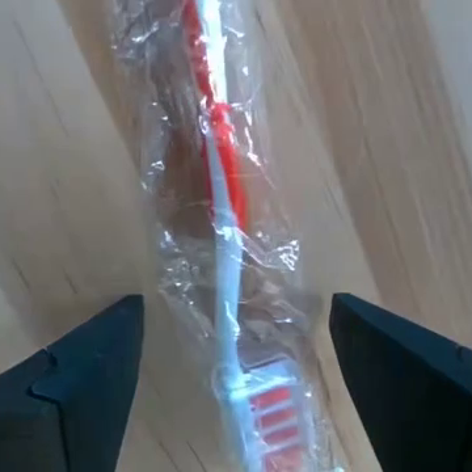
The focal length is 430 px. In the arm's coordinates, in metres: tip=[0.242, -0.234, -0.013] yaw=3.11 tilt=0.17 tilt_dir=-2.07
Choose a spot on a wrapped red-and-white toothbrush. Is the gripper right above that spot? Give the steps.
Wrapped red-and-white toothbrush: pixel (222, 249)
Spot straight below the gripper: (245, 308)
Error right in the picture ≈ -0.008 m
Error up in the picture ≈ 0.018 m
Picture right, in the arm's axes = (cos(yaw), sin(yaw)) = (cos(3.11), sin(3.11)) = (-1.000, 0.032)
Picture up, in the arm's axes = (-sin(yaw), cos(yaw)) = (-0.032, -1.000)
Move = error right × picture right + error up × picture up = -0.008 × (-1.000, 0.032) + 0.018 × (-0.032, -1.000) = (0.007, -0.018) m
Goal = tip + move = (0.242, -0.234) + (0.007, -0.018) = (0.249, -0.252) m
Length of the move = √(0.007² + (-0.018)²) = 0.019 m
Lined up (within 0.02 m)? 0.019 < 0.02, so yes
